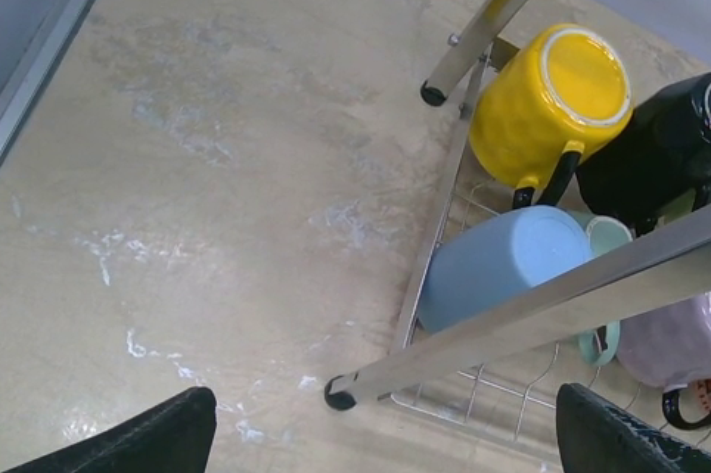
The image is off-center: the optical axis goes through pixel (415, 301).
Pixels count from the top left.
### Output the position of the mug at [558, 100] relative to the camera: x, y, z in cm, axes x right, y down, z forward.
(8.8, -12.4, 35.2)

